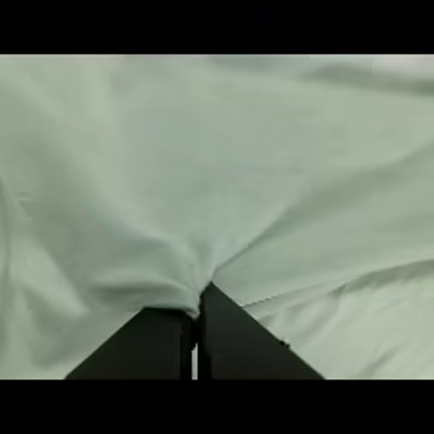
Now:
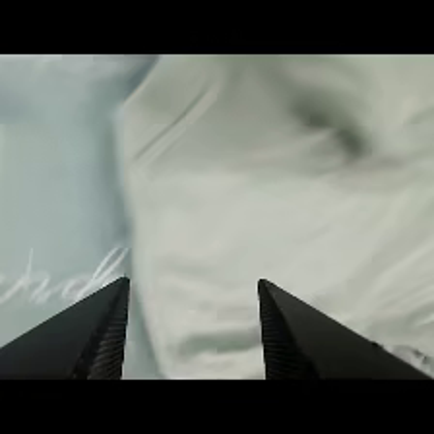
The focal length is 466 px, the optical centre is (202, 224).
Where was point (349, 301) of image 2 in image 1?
out of view
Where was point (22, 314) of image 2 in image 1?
out of view
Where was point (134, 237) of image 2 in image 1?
out of view
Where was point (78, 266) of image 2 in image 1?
out of view
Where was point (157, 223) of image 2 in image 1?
out of view
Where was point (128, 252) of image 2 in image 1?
out of view
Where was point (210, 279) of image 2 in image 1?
out of view
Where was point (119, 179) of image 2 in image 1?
out of view
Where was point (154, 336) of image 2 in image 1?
out of view
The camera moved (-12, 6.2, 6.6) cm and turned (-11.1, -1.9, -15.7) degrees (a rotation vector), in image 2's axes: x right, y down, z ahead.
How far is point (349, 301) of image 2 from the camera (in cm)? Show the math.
Same point in image 1: out of view, so can't triangulate
Depth ~ 32.8 cm
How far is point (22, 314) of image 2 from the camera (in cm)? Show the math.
Same point in image 1: out of view, so can't triangulate
Depth ~ 24.3 cm
